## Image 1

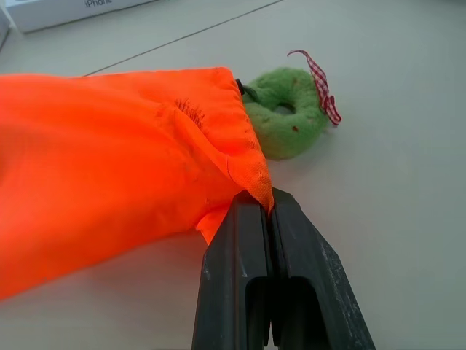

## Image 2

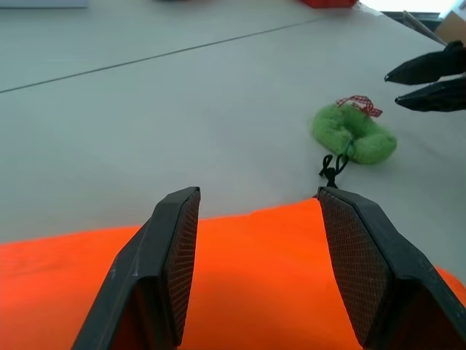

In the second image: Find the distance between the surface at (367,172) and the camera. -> About 24.7 centimetres.
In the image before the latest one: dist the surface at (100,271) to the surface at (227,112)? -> About 9.2 centimetres.
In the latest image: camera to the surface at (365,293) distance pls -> About 6.8 centimetres.
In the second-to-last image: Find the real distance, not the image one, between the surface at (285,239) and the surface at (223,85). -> About 10.0 centimetres.
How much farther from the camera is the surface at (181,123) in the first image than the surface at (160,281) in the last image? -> 6.6 centimetres.
